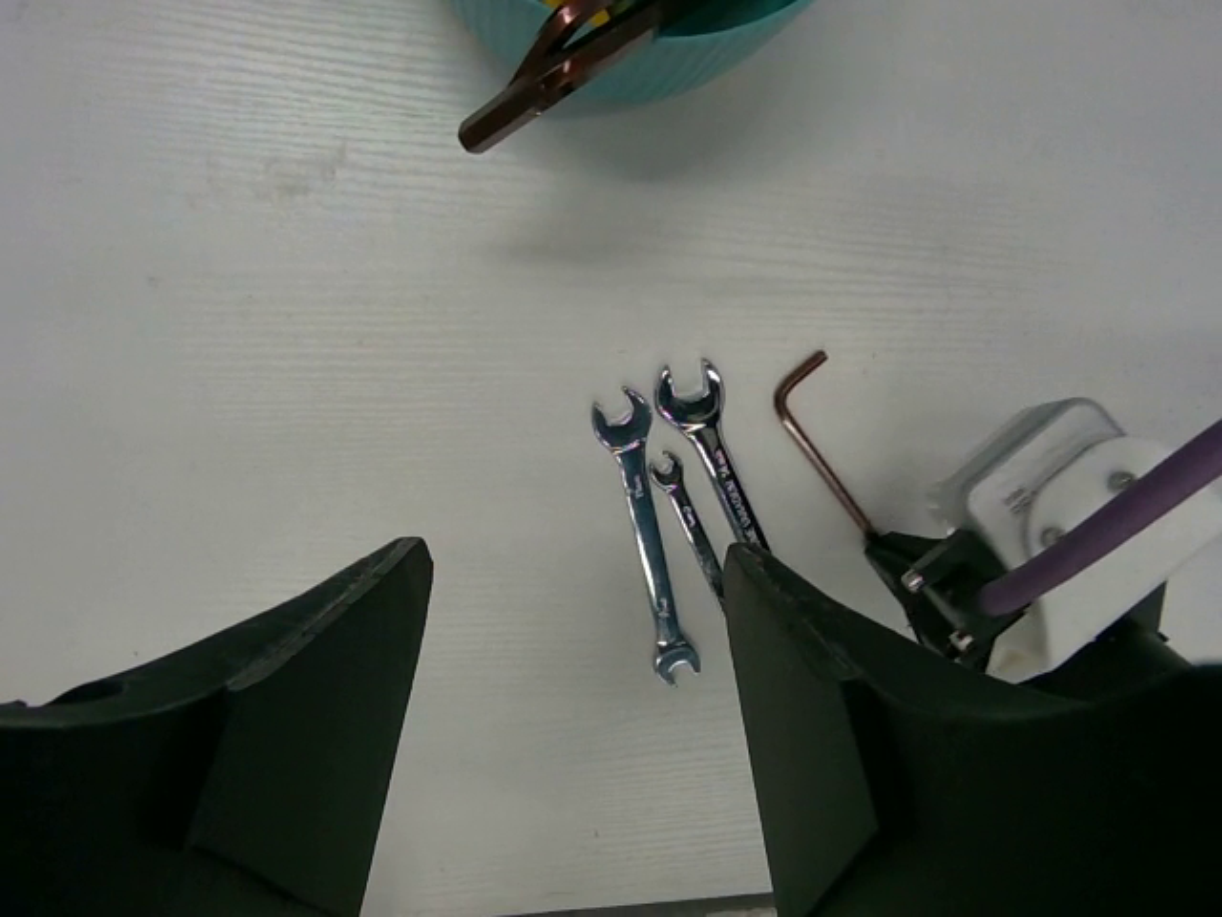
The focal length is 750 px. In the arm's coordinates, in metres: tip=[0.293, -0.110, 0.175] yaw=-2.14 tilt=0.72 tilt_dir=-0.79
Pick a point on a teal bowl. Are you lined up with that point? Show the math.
Teal bowl: pixel (715, 39)
Going straight down, the gripper lands at: (518, 441)
Gap right in the picture ~ 0.046 m
Gap up in the picture ~ 0.120 m
Picture right, in the arm's axes = (cos(yaw), sin(yaw)) = (cos(-2.14), sin(-2.14)) = (-0.539, -0.842)
Picture up, in the arm's axes = (-sin(yaw), cos(yaw)) = (0.842, -0.539)
Move = gap right * picture right + gap up * picture up = 0.046 * (-0.539, -0.842) + 0.120 * (0.842, -0.539) = (0.076, -0.103) m
New position = tip + move = (0.293, -0.110) + (0.076, -0.103) = (0.369, -0.213) m
Length of the move = sqrt(0.076**2 + (-0.103)**2) = 0.128 m
Lined up (within 0.02 m)? 0.128 >= 0.02, so no
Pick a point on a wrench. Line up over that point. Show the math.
Wrench: pixel (621, 438)
Going straight down, the gripper lands at: (518, 441)
Gap right in the picture ~ 0.042 m
Gap up in the picture ~ 0.001 m
Picture right, in the arm's axes = (cos(yaw), sin(yaw)) = (cos(-2.14), sin(-2.14)) = (-0.539, -0.842)
Picture up, in the arm's axes = (-sin(yaw), cos(yaw)) = (0.842, -0.539)
Move = gap right * picture right + gap up * picture up = 0.042 * (-0.539, -0.842) + 0.001 * (0.842, -0.539) = (-0.022, -0.036) m
New position = tip + move = (0.293, -0.110) + (-0.022, -0.036) = (0.271, -0.146) m
Length of the move = sqrt((-0.022)**2 + (-0.036)**2) = 0.042 m
Lined up to begin with (within 0.02 m)? 0.042 >= 0.02, so no
